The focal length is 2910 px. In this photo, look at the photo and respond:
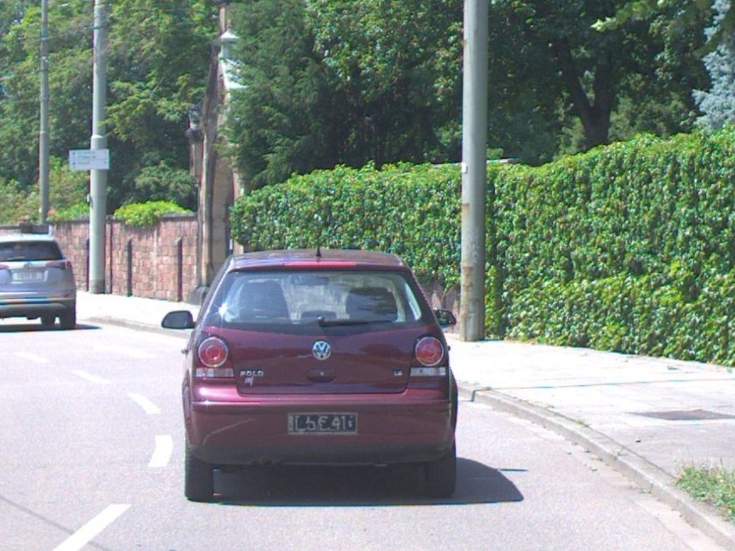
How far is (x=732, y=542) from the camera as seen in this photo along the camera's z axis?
15.0m

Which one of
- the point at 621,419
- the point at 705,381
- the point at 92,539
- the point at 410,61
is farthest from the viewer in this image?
the point at 410,61

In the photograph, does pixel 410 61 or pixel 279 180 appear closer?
pixel 410 61

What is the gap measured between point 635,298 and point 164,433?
10980 mm

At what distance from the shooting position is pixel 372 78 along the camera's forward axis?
51.7m

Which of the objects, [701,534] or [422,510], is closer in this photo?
[701,534]

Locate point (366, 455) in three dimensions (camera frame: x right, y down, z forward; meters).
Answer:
(-0.01, 0.99, 16.18)

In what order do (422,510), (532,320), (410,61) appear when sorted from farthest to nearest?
1. (410,61)
2. (532,320)
3. (422,510)

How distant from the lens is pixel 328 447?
1616 centimetres

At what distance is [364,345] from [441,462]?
2.57 ft

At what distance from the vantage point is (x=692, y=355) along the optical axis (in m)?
32.4

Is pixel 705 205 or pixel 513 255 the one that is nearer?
pixel 705 205

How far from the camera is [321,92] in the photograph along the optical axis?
52976 mm

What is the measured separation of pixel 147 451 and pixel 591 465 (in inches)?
146

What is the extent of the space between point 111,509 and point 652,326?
55.7ft

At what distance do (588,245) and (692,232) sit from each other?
3902 millimetres

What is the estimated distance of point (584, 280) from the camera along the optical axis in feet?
119

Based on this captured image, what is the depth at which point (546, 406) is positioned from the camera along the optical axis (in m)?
25.1

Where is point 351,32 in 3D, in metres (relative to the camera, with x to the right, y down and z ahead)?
(-0.27, -4.17, 50.50)

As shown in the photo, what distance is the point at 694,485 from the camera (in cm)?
1767

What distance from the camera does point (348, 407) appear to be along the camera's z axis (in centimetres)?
1623

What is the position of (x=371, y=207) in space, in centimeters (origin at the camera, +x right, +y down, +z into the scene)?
(7, -109, 4684)

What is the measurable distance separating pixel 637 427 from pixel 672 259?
10.5 meters
